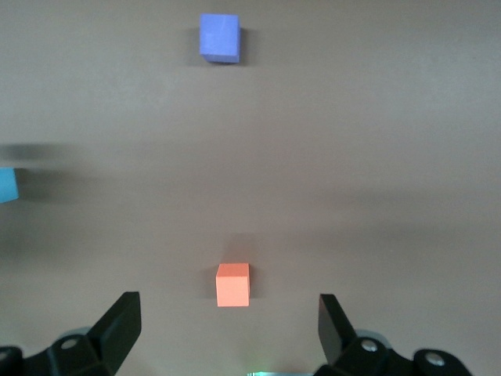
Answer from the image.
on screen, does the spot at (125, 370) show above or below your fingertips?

The spot at (125, 370) appears below the fingertips in the frame.

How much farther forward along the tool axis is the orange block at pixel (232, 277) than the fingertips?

Approximately 39.9 centimetres.

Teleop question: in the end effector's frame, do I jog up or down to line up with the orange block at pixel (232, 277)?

In the tool frame, the vertical direction toward the orange block at pixel (232, 277) is down.

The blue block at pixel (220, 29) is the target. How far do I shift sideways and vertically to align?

Move the gripper 3.6 centimetres left and 27.3 centimetres up.

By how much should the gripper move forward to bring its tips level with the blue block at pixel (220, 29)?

34.3 centimetres along the approach axis.

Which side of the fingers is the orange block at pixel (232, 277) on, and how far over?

Maybe 2.4 centimetres left.

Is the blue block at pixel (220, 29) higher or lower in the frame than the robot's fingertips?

The blue block at pixel (220, 29) is higher in the frame.

